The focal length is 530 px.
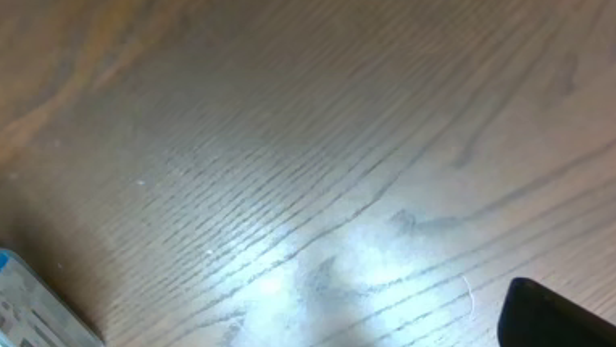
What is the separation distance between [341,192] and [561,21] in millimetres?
163

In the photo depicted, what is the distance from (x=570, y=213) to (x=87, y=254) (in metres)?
0.316

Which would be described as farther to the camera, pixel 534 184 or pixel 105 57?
pixel 534 184

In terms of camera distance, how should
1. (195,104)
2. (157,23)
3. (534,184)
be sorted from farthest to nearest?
(534,184)
(195,104)
(157,23)

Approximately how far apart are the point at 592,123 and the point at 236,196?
22.4 cm

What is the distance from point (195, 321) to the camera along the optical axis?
36.6cm

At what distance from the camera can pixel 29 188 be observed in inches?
12.34

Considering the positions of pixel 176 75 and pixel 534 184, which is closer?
pixel 176 75

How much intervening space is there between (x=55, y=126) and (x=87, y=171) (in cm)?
3.4

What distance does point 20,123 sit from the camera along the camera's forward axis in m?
0.297

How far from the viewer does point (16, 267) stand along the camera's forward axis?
31.7cm

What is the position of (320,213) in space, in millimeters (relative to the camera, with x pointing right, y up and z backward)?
(6, -25, -345)

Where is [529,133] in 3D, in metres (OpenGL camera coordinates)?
(0.135, 0.026, -0.341)

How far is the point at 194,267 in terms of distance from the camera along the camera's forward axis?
349 millimetres

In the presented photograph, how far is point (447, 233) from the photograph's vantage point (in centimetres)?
36.1

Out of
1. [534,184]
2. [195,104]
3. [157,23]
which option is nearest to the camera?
[157,23]

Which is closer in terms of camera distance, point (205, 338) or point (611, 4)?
point (611, 4)

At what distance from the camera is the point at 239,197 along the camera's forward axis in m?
0.334

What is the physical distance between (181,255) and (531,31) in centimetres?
25.5

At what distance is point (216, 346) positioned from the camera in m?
0.375

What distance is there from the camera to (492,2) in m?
0.307

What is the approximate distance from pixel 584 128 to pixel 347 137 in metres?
0.146

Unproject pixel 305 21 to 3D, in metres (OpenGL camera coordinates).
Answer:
(-0.002, 0.087, -0.297)
